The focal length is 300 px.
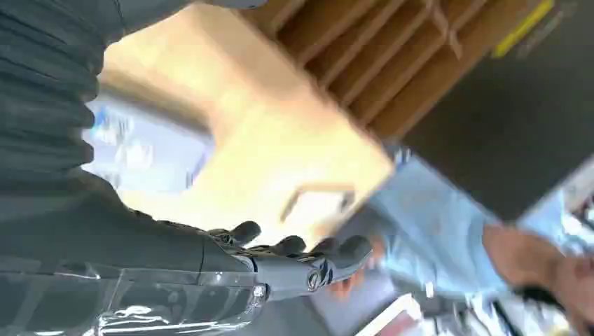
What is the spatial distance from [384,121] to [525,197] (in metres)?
0.149

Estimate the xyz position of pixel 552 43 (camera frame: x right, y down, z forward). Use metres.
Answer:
(0.236, -0.118, 0.278)

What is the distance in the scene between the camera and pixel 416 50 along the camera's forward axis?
27.2 centimetres

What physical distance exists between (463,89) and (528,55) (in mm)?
61

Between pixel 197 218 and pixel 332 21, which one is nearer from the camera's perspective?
pixel 332 21

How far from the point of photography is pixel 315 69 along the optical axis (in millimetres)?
261

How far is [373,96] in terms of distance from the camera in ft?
0.934

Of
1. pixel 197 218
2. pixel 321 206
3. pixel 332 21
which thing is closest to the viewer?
pixel 332 21

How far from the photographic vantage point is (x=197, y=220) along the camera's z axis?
467 millimetres

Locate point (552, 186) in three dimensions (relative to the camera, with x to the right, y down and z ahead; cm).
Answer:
(23.4, 1.5, 27.5)

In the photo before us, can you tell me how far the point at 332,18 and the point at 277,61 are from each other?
0.336 feet

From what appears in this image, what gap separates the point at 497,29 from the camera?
279mm

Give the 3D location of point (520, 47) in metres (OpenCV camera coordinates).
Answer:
(0.215, -0.119, 0.289)

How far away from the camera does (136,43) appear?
237mm

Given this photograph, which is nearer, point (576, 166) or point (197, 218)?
point (576, 166)

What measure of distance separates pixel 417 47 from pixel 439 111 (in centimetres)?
8.4

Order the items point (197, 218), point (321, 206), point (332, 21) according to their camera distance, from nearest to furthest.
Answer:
point (332, 21) < point (197, 218) < point (321, 206)

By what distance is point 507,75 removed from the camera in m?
0.292

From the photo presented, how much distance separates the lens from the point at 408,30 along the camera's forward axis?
0.842ft

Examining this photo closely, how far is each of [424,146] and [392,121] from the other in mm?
60

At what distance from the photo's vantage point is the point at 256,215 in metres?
0.564

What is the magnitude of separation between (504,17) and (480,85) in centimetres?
6.2
